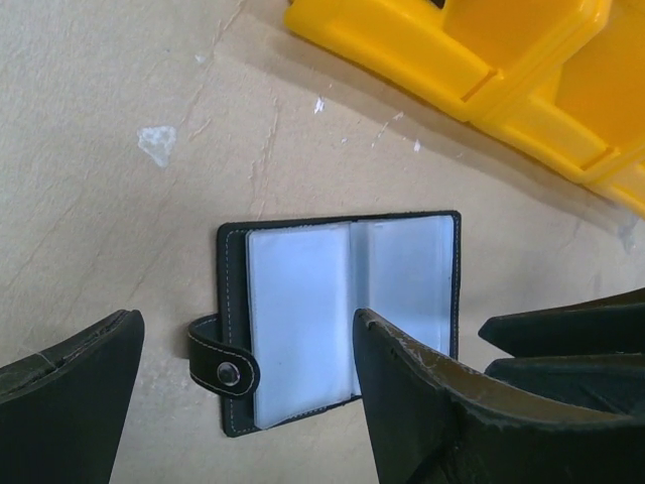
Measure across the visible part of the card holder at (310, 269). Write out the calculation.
Actual size ≈ 10.0 cm
Opposite edges: (320, 219), (331, 407)
Apparent size = √((331 - 320)² + (407 - 219)²) = 188 px
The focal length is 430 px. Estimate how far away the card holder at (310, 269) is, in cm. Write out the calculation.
Distance from the camera = focal length × actual size / apparent size = 430 × 10.0 / 188 = 22.9 cm
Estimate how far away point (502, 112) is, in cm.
22.4
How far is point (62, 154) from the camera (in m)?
0.166
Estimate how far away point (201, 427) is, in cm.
20.5
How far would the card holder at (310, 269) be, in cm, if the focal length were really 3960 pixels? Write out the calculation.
Distance from the camera = focal length × actual size / apparent size = 3960 × 10.0 / 188 = 210.6 cm
